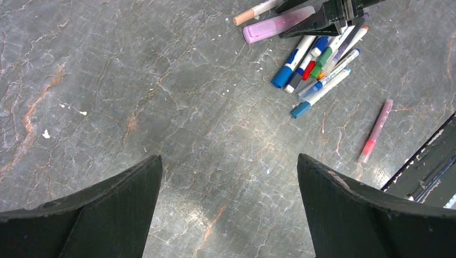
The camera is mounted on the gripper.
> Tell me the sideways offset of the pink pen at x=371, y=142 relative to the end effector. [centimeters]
right: 23.1 centimeters
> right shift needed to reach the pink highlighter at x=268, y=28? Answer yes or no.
yes
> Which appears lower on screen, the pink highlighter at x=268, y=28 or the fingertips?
the fingertips
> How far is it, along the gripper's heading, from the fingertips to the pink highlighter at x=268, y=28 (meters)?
0.238 meters
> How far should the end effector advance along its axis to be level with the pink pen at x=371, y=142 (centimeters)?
14.1 centimeters
